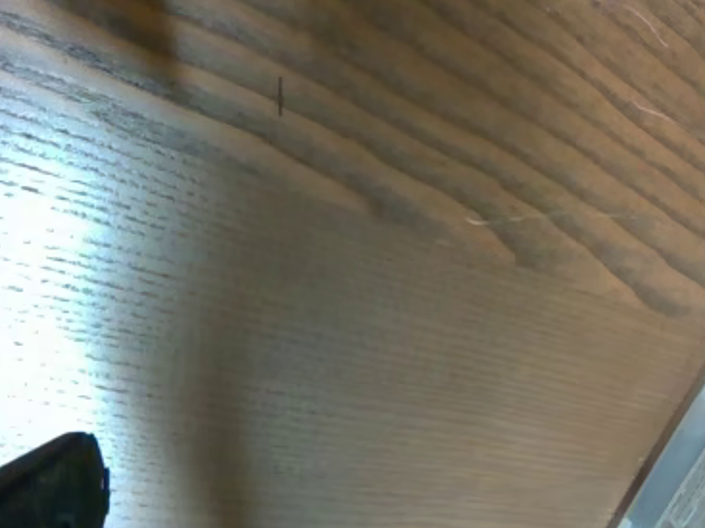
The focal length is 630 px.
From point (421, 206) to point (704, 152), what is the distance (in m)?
0.119

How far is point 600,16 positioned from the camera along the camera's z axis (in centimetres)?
18.4

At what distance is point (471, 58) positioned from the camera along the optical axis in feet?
0.592

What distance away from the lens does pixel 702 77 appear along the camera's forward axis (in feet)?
0.677

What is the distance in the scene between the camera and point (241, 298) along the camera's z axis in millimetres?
199

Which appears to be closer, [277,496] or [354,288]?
[354,288]

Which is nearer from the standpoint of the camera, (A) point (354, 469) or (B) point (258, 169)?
(B) point (258, 169)

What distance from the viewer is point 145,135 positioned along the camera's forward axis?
0.168 m

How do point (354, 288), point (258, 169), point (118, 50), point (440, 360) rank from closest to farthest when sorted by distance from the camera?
point (118, 50) < point (258, 169) < point (354, 288) < point (440, 360)

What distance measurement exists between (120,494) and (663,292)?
9.13 inches

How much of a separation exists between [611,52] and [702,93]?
47 mm

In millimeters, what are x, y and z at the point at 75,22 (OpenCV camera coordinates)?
(-62, -56, 152)

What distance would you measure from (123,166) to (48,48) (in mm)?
32

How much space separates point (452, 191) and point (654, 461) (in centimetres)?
22.1

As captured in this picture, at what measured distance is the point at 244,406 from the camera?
0.722 ft

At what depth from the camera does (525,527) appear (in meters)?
0.310

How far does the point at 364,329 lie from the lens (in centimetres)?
21.9

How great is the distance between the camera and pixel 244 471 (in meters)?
0.235

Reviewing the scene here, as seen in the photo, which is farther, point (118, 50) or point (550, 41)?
point (550, 41)

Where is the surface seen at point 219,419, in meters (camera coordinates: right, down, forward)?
(-0.043, 0.052, 0.220)

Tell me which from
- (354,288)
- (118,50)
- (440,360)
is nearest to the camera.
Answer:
(118,50)

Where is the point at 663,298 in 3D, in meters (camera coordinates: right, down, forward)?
(0.137, 0.016, 0.258)

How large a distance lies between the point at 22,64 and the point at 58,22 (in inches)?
0.51
